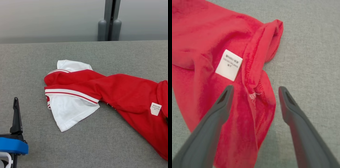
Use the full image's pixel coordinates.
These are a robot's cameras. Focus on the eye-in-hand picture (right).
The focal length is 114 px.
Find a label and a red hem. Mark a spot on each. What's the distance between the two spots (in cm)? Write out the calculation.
Label: pixel (228, 64), depth ≈ 13.9 cm
Red hem: pixel (257, 79), depth ≈ 13.5 cm
Gap across the image ≈ 3.9 cm
Depth gap = 13.9 − 13.5 = 0.4 cm
Distance = √(gap across the image² + depth gap²) = √(3.9² + 0.4²) = 3.9 cm
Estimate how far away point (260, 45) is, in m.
0.149
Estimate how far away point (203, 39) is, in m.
0.145
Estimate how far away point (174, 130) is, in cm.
14.3
